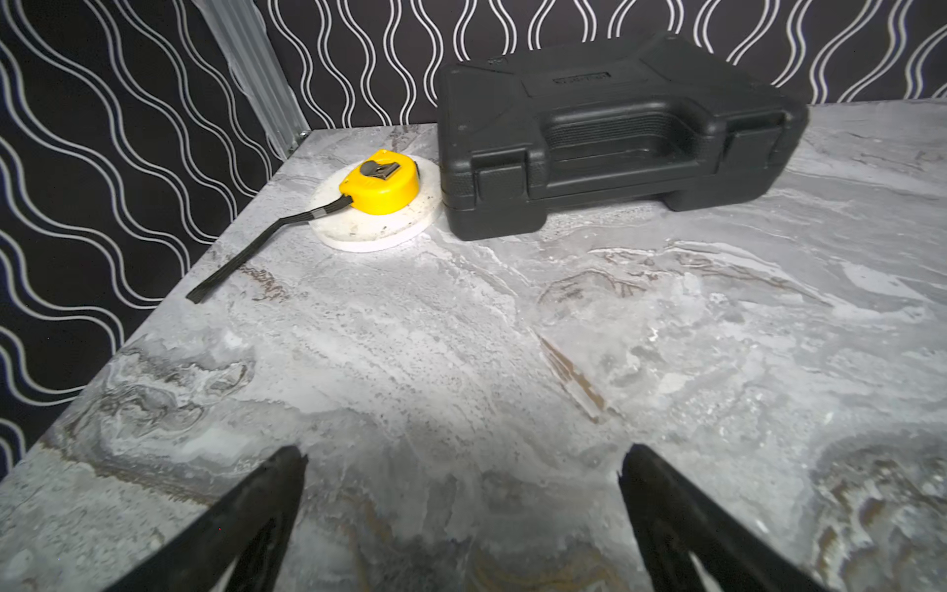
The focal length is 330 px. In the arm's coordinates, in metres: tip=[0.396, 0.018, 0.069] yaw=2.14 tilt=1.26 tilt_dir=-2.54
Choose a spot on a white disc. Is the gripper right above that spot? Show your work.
White disc: at (358, 233)
Spot straight below the gripper: (479, 516)
Error right in the picture ≈ -0.087 m
Error up in the picture ≈ 0.172 m
Picture right, in the arm's axes = (cos(yaw), sin(yaw)) = (cos(2.14), sin(2.14)) = (-0.539, 0.842)
Picture up, in the arm's axes = (-sin(yaw), cos(yaw)) = (-0.842, -0.539)
Move = error right * picture right + error up * picture up = -0.087 * (-0.539, 0.842) + 0.172 * (-0.842, -0.539) = (-0.098, -0.166) m
Goal = tip + move = (0.396, 0.018) + (-0.098, -0.166) = (0.298, -0.148) m
Length of the move = sqrt((-0.098)^2 + (-0.166)^2) = 0.193 m
Lined up (within 0.02 m)? 0.193 >= 0.02, so no
